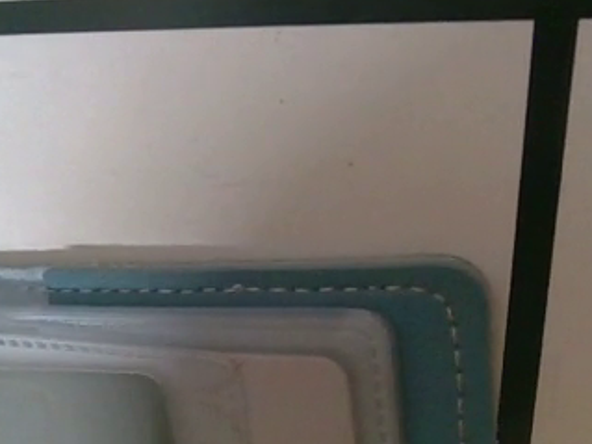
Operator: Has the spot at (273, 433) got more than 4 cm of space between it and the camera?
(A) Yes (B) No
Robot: A
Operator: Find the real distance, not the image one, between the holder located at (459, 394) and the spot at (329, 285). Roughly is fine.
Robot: 2 cm
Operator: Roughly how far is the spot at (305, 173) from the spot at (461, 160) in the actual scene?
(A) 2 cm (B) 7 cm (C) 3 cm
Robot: A
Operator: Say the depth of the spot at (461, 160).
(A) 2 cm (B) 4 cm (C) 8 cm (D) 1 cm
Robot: C
